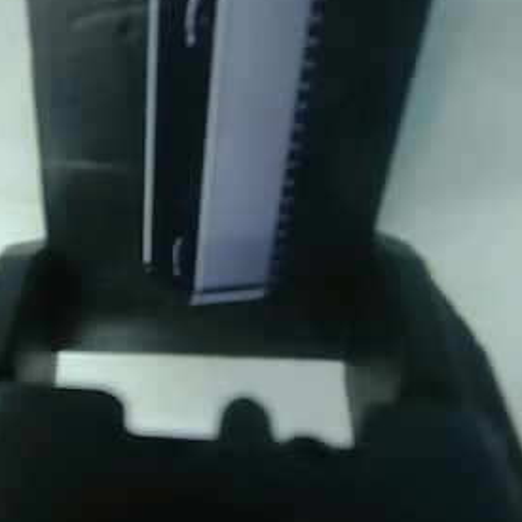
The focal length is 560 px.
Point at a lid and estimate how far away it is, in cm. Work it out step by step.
Position in the image: (234, 65)
Endpoints: (35, 71), (412, 71)
Size in pixels = 412 - 35 = 377 px
Actual size ≈ 5.4 cm
Depth = focal length * actual size / size in pixels = 560 * 5.4 / 377 = 8.0 cm
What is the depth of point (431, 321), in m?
0.082
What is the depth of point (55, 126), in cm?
8.4
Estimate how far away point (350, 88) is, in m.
0.082
